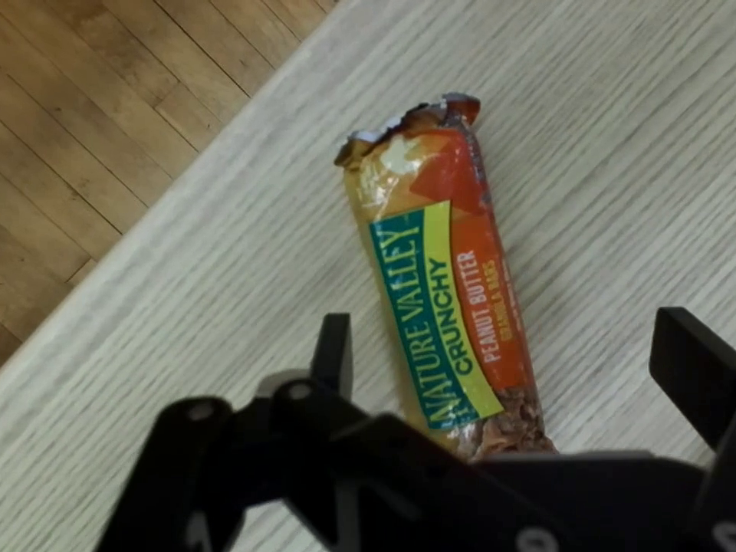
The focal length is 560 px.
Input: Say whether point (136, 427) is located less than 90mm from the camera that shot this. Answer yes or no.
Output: no
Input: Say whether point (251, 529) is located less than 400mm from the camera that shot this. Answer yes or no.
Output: yes
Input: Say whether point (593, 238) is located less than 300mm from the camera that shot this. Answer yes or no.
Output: yes
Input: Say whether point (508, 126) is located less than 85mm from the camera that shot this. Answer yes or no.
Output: no
